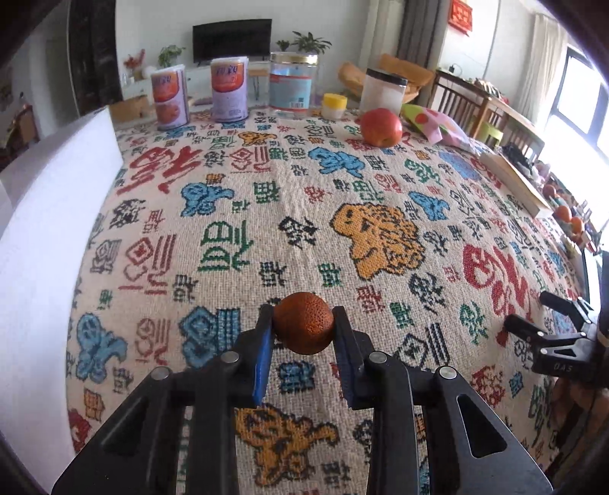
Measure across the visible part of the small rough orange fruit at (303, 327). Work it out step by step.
Real size ~ 3.1 cm
Edges: (303, 291), (303, 355)
Size in the image = 355 - 291 = 64 px
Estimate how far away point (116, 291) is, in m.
0.149
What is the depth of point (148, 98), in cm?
185.1
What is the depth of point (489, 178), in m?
0.350
